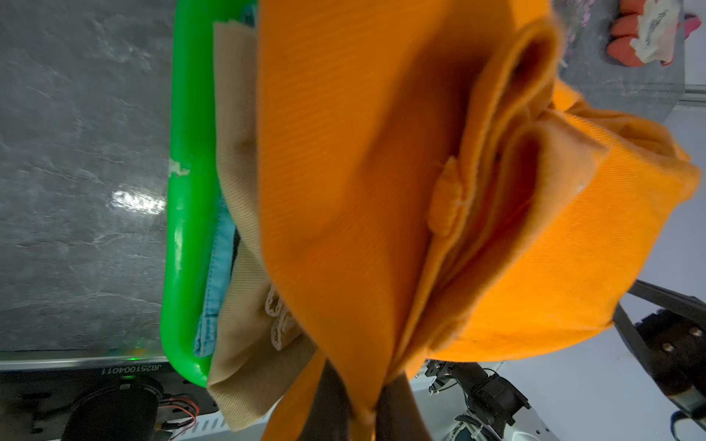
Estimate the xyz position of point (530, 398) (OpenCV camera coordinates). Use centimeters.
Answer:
(49.6, 47.7, 69.3)

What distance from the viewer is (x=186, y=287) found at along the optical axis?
0.435 feet

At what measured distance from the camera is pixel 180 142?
0.339 feet

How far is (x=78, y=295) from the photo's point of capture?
0.197 metres

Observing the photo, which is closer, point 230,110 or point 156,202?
point 230,110

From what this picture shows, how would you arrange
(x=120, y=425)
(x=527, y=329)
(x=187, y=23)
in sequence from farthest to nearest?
(x=120, y=425), (x=527, y=329), (x=187, y=23)

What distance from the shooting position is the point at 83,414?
8.64 inches

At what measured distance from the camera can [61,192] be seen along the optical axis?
0.556 ft

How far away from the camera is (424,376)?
0.549m

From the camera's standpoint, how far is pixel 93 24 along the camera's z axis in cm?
14.7

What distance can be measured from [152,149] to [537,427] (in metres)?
0.674

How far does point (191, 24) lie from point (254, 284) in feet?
0.372

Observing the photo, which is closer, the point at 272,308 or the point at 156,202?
the point at 272,308

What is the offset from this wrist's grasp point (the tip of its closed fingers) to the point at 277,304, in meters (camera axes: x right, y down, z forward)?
(-0.046, -0.001, 0.052)

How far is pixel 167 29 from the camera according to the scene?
0.530ft

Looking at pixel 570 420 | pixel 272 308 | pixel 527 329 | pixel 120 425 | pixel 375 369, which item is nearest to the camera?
pixel 375 369

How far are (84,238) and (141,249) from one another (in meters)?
0.034

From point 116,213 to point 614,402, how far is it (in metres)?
0.956

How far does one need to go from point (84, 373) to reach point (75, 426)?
0.148ft

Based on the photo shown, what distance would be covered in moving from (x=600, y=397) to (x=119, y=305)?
0.932 meters

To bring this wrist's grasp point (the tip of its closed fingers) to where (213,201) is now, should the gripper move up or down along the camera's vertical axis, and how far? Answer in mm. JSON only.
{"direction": "up", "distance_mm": 58}

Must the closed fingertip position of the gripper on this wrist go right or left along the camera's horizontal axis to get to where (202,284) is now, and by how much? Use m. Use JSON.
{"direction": "left", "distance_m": 0.086}

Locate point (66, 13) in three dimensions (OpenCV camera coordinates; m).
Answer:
(-0.165, -0.109, 0.141)

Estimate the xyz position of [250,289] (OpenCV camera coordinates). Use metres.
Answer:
(-0.058, 0.038, 0.139)

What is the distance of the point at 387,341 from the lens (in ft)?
0.232

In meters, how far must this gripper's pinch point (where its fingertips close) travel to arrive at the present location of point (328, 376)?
0.022
